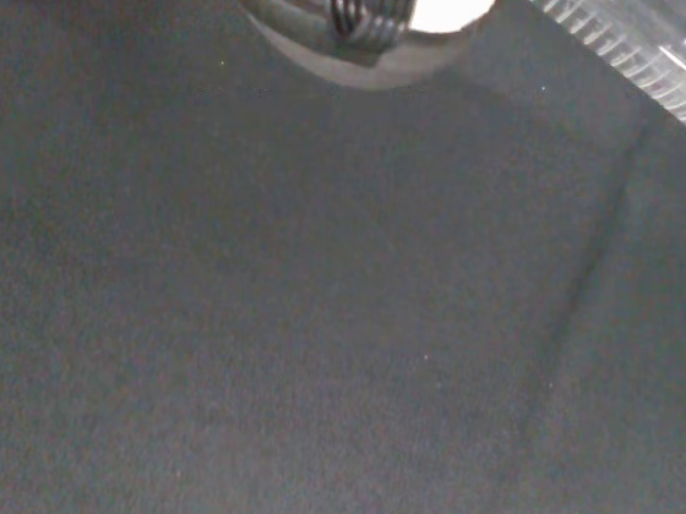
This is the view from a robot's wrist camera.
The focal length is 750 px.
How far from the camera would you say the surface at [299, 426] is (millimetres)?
~291mm

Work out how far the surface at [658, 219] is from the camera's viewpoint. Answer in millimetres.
~310mm

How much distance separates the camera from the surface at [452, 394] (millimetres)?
~301mm

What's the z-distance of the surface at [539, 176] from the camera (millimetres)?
~300mm

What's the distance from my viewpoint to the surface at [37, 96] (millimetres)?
~266mm

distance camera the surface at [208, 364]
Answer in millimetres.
~284mm

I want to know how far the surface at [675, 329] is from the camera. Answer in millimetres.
~315mm

